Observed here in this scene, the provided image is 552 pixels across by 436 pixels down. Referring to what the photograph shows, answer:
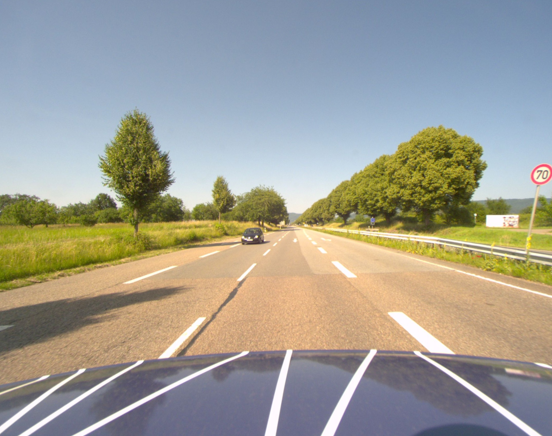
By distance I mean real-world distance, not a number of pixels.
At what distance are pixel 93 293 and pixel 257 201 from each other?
55.6m

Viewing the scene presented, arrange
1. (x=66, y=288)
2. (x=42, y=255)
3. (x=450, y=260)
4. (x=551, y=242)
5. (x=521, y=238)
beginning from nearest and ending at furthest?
1. (x=66, y=288)
2. (x=450, y=260)
3. (x=42, y=255)
4. (x=551, y=242)
5. (x=521, y=238)

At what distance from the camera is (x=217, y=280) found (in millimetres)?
7949

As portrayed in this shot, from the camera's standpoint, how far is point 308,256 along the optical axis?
1223cm

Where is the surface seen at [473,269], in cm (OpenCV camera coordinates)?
(640, 166, 763)

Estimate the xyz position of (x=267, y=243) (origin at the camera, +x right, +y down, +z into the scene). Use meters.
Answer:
(-0.68, 2.35, 22.98)

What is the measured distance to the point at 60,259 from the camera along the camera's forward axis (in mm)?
11871

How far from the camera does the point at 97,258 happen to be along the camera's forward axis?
44.4ft

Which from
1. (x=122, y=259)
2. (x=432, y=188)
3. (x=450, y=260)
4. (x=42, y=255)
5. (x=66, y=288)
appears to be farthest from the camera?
(x=432, y=188)

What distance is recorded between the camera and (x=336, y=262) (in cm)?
1019

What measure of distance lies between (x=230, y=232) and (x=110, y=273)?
29.1 meters

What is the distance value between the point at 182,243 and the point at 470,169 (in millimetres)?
40012

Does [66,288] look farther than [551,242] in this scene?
No

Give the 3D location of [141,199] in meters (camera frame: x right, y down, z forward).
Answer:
(-9.16, -1.25, 17.66)

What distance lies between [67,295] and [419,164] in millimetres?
40868

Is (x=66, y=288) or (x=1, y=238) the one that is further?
(x=1, y=238)

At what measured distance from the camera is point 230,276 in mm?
8527

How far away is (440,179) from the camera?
31.9 metres

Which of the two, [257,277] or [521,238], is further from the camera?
[521,238]

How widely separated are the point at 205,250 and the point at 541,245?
24.0 meters

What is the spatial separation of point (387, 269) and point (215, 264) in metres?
7.34

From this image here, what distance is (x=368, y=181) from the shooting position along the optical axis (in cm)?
5419

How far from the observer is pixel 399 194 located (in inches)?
1404
